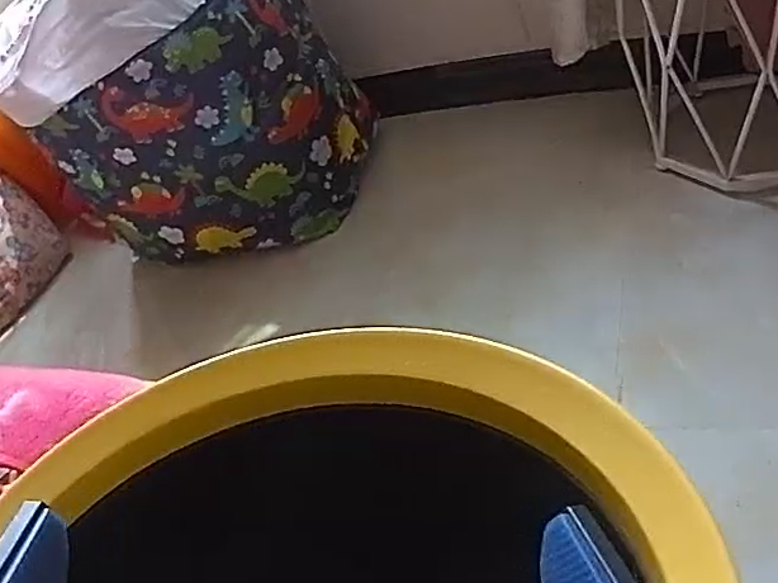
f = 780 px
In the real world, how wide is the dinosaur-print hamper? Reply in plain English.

My estimate is 49.4 centimeters.

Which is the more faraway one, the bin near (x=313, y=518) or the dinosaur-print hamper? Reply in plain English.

That would be the dinosaur-print hamper.

